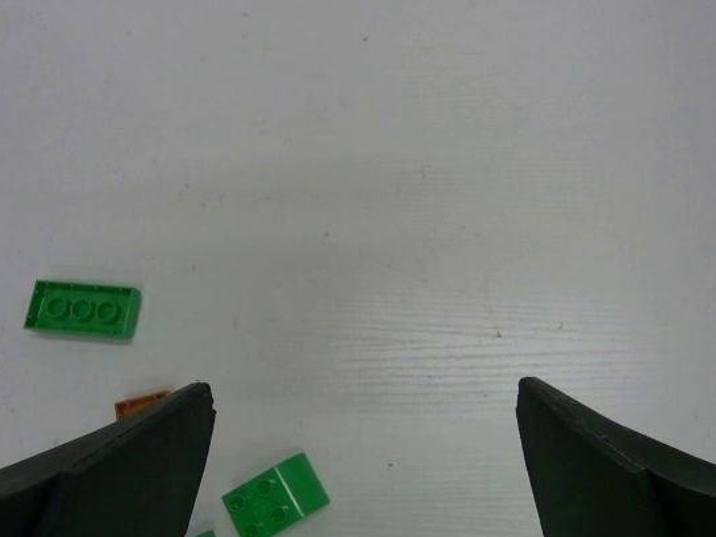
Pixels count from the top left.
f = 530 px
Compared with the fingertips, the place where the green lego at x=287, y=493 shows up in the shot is lower.
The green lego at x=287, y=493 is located 15.5 centimetres from the end effector's fingertips.
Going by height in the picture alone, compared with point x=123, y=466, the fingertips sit higher.
